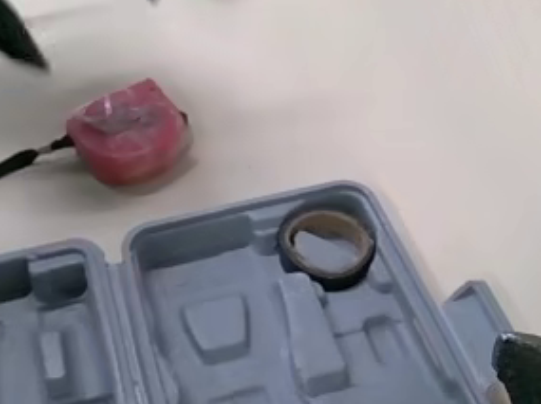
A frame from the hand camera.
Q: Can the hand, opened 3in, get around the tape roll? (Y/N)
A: Y
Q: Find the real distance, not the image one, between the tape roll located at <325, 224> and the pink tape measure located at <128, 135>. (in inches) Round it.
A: 4in
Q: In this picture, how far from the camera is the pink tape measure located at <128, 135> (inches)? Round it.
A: 15in
